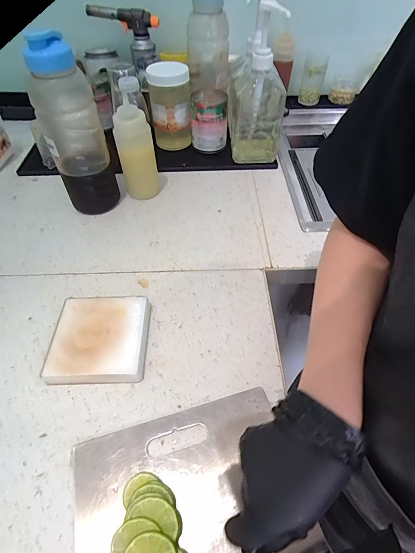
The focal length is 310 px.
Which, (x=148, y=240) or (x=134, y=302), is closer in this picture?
(x=134, y=302)

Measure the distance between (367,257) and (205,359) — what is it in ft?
0.777

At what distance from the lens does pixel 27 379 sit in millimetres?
403

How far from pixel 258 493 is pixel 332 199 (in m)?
0.267

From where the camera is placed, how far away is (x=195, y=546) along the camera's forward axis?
29.7cm

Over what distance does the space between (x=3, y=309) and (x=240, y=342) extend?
1.156 ft

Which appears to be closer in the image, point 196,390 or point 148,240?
point 196,390

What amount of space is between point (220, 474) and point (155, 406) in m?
0.105

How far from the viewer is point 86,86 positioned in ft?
1.590

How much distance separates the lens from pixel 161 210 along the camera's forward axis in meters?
0.622

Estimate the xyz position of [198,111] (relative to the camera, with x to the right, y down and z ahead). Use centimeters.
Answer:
(-1.8, -34.5, 65.2)

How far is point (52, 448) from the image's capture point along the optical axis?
0.352 m

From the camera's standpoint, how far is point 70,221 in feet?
1.941

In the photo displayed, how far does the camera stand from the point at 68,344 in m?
0.413

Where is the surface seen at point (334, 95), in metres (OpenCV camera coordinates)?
(0.354, -0.503, 0.871)

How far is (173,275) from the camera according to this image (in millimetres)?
514

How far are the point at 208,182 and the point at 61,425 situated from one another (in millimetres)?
516

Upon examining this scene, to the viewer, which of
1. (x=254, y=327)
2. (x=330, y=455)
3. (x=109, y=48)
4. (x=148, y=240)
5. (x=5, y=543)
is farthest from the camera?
(x=109, y=48)

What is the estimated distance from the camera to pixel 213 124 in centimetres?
67.9

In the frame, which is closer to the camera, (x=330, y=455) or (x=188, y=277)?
(x=330, y=455)

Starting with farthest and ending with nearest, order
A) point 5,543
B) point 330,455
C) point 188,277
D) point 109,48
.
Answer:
1. point 109,48
2. point 188,277
3. point 5,543
4. point 330,455

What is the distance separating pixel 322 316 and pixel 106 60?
31.58 inches

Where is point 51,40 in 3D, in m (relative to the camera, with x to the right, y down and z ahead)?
(-0.218, -0.329, 0.436)
